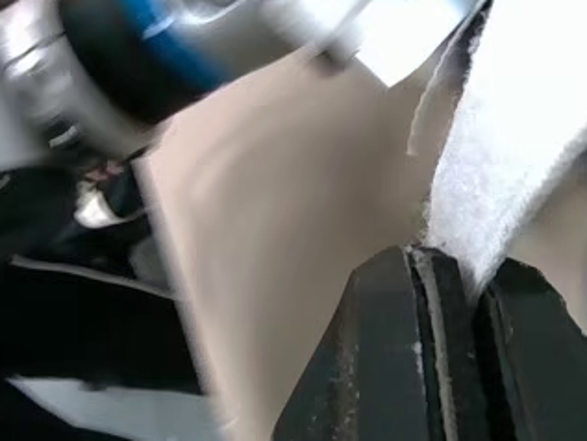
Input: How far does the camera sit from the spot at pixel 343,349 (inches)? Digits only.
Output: 2.7
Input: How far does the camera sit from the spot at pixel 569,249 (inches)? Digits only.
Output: 7.2
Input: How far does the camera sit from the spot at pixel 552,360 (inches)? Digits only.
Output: 2.6
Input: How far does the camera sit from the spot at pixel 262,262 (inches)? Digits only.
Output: 10.6
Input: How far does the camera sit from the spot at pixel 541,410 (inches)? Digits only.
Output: 2.4
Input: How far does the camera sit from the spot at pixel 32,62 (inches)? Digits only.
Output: 9.8
